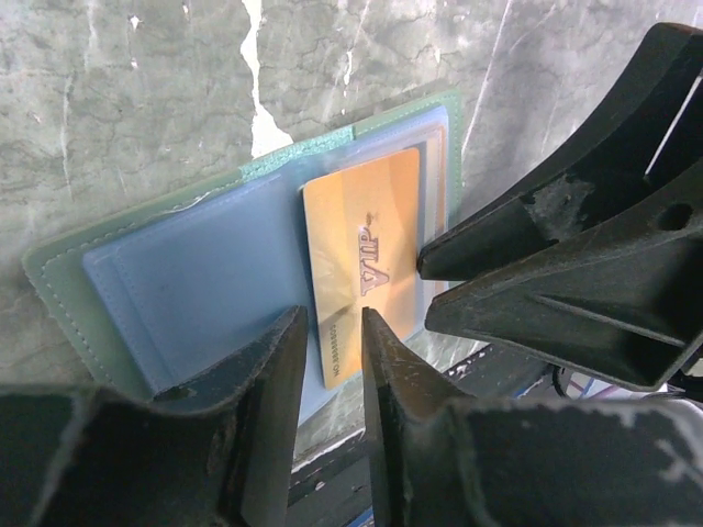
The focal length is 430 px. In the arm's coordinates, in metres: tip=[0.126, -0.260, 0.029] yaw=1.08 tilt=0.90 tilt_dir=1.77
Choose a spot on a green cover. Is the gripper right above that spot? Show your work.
Green cover: at (52, 264)
Going straight down, the gripper lands at: (329, 308)
Gap right in the picture ~ -0.078 m
Gap up in the picture ~ 0.034 m
Picture right, in the arm's axes = (cos(yaw), sin(yaw)) = (cos(1.08), sin(1.08)) = (0.471, 0.882)
Picture up, in the arm's axes = (-sin(yaw), cos(yaw)) = (-0.882, 0.471)
Move = gap right * picture right + gap up * picture up = -0.078 * (0.471, 0.882) + 0.034 * (-0.882, 0.471) = (-0.067, -0.053) m
New position = tip + move = (0.126, -0.260) + (-0.067, -0.053) = (0.059, -0.313) m
Length of the move = sqrt((-0.067)**2 + (-0.053)**2) = 0.085 m
Lined up (within 0.02 m)? 0.085 >= 0.02, so no
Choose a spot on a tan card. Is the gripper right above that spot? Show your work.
Tan card: at (359, 208)
Going straight down, the gripper lands at: (329, 308)
Gap right in the picture ~ 0.018 m
Gap up in the picture ~ 0.034 m
Picture right, in the arm's axes = (cos(yaw), sin(yaw)) = (cos(1.08), sin(1.08)) = (0.471, 0.882)
Picture up, in the arm's axes = (-sin(yaw), cos(yaw)) = (-0.882, 0.471)
Move = gap right * picture right + gap up * picture up = 0.018 * (0.471, 0.882) + 0.034 * (-0.882, 0.471) = (-0.022, 0.032) m
New position = tip + move = (0.126, -0.260) + (-0.022, 0.032) = (0.104, -0.228) m
Length of the move = sqrt((-0.022)**2 + 0.032**2) = 0.039 m
Lined up (within 0.02 m)? 0.039 >= 0.02, so no
